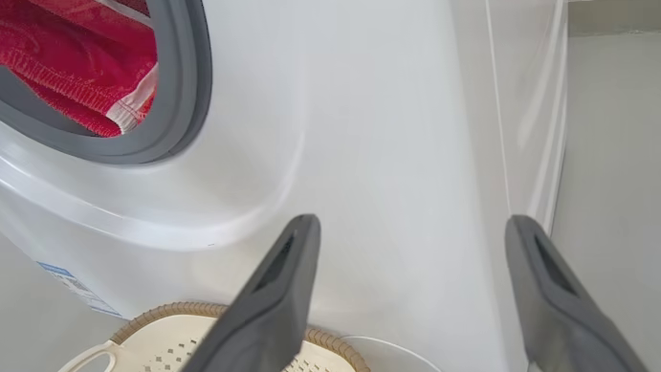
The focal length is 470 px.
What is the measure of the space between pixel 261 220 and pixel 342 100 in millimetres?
140

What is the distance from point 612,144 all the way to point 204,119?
1.734 ft

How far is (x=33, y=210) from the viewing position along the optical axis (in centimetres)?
48.2

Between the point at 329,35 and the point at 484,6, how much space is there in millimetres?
68

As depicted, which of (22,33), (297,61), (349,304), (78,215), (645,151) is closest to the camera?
(297,61)

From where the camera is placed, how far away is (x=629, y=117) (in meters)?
0.593

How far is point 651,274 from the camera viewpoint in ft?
1.459

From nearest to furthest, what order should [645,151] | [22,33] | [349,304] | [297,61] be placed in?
[297,61], [22,33], [349,304], [645,151]

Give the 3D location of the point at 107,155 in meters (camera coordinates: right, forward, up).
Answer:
(-0.170, 0.379, 0.024)

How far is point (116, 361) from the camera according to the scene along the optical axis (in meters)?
0.467

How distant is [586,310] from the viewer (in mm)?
70

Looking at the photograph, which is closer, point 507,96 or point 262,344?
point 262,344

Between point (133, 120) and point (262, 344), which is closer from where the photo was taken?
point (262, 344)

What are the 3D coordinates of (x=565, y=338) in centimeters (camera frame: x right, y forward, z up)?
(3.5, 6.8, -2.3)

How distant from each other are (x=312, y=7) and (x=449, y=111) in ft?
0.223

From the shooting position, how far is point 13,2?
289 mm

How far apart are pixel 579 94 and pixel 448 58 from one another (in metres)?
0.598

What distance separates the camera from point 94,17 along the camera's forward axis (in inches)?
11.41

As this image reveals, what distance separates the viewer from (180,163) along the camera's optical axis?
1.130 ft

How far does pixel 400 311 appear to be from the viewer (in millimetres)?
328

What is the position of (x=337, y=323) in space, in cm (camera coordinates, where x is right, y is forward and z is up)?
(0.6, 38.5, -11.0)

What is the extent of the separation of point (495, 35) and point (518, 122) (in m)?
0.080

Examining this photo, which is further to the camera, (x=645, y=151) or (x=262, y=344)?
(x=645, y=151)
